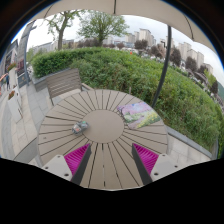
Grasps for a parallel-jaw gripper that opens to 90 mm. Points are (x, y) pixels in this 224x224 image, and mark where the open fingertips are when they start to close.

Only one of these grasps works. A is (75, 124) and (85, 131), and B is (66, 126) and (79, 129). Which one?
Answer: A

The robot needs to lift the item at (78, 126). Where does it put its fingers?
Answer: [[72, 125], [80, 135]]

